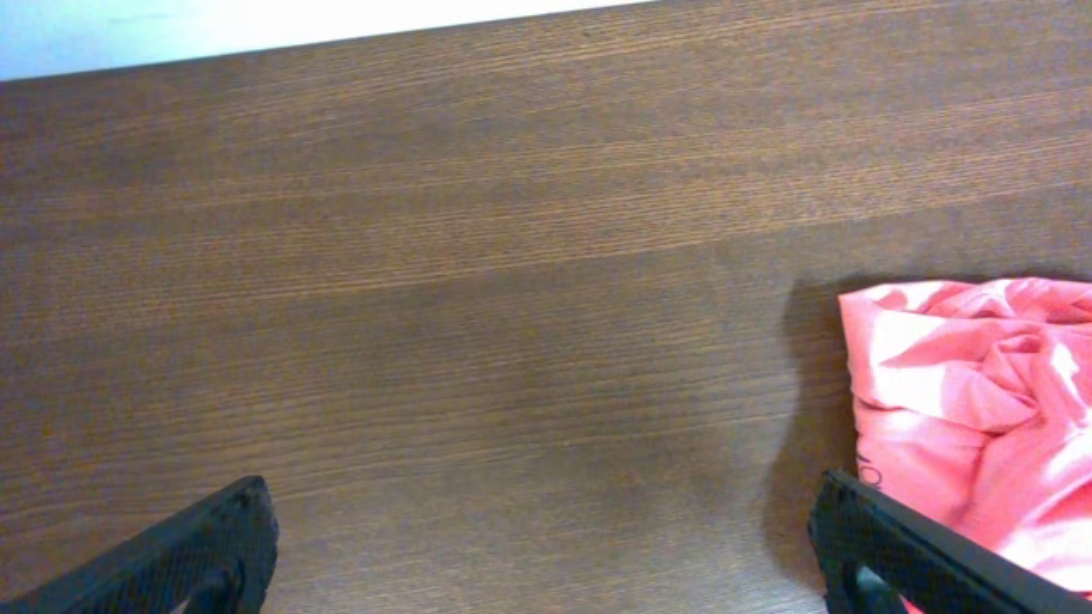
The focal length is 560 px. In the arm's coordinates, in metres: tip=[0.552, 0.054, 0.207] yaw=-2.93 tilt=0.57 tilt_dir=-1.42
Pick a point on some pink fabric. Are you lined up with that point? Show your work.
Pink fabric: pixel (968, 352)
Going straight down, the gripper lands at: (531, 411)
Error right in the image ≈ 0.231 m
Error up in the image ≈ 0.034 m
Image right, in the arm's axes = (cos(yaw), sin(yaw)) = (cos(-2.93), sin(-2.93)) = (-0.978, -0.210)
Image up, in the arm's axes = (-sin(yaw), cos(yaw)) = (0.210, -0.978)
Move = error right × image right + error up × image up = 0.231 × (-0.978, -0.210) + 0.034 × (0.210, -0.978) = (-0.219, -0.082) m
Target = tip + move = (0.552, 0.054) + (-0.219, -0.082) = (0.333, -0.028) m
Distance to move = √((-0.219)² + (-0.082)²) = 0.234 m
Lined up (within 0.02 m)? 0.234 ≥ 0.02, so no
